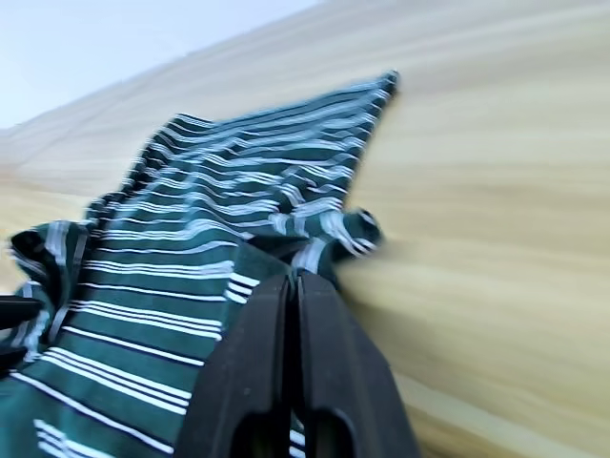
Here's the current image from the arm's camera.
Weighing pixel (233, 198) against the sleeve hem at (319, 250) for camera distance, the nearer is the sleeve hem at (319, 250).
Pixel (375, 113) sits 8.8 inches from the camera.
The direct distance between pixel (265, 309) and the sleeve hem at (319, 250) works out to 2.6 inches.
The segment joining pixel (74, 239) and pixel (165, 386) has a length of 6.7 inches.
Of pixel (165, 386) and pixel (263, 358), the camera is farther from pixel (165, 386).
Seen from the camera, pixel (35, 386) lies at a depth of 6.8 inches.
The depth of pixel (74, 239) is 9.5 inches.
